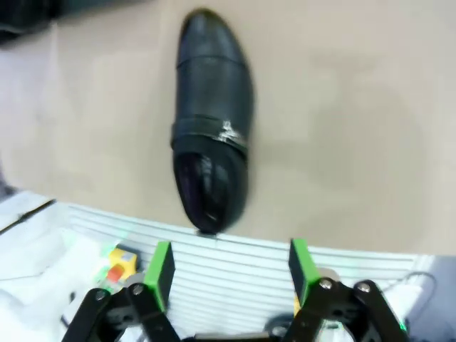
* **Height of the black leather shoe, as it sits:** 0.097 meters
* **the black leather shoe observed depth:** 0.256 meters
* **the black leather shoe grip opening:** 0.084 meters
